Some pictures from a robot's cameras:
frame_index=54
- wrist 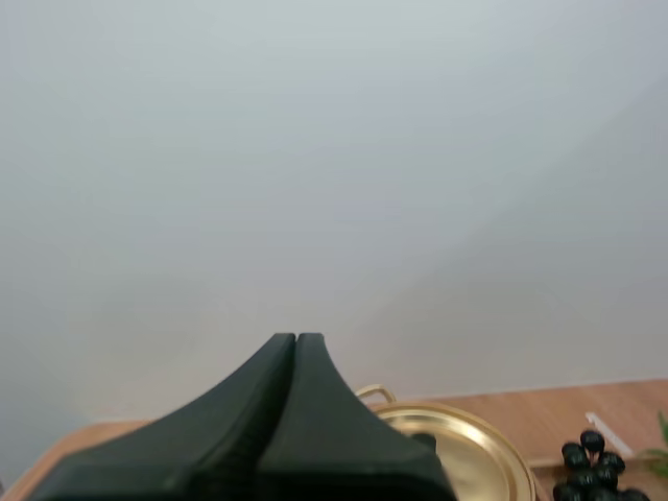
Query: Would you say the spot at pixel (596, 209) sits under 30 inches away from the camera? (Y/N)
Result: Y.
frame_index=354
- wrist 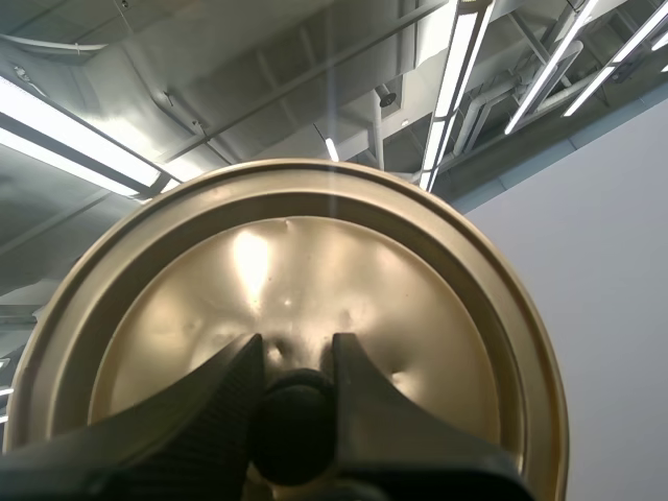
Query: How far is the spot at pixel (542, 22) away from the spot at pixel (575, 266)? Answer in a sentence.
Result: The actual distance between the spot at pixel (542, 22) and the spot at pixel (575, 266) is close to 100 inches.
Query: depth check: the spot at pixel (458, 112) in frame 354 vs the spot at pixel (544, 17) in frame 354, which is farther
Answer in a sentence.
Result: Between the spot at pixel (458, 112) in frame 354 and the spot at pixel (544, 17) in frame 354, the one lying at greater depth is the spot at pixel (458, 112) in frame 354.
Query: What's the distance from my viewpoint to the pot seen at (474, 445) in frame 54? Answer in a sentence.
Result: The distance between the lens and the pot seen at (474, 445) in frame 54 is 16 inches.
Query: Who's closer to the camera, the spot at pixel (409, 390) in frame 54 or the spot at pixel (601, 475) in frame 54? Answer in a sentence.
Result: Looking at the spot at pixel (409, 390) in frame 54 and the spot at pixel (601, 475) in frame 54, the camera sits closer to the spot at pixel (601, 475) in frame 54.
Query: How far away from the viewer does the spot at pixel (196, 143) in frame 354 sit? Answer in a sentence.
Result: The estimated depth of the spot at pixel (196, 143) in frame 354 from the camera is 70 inches.
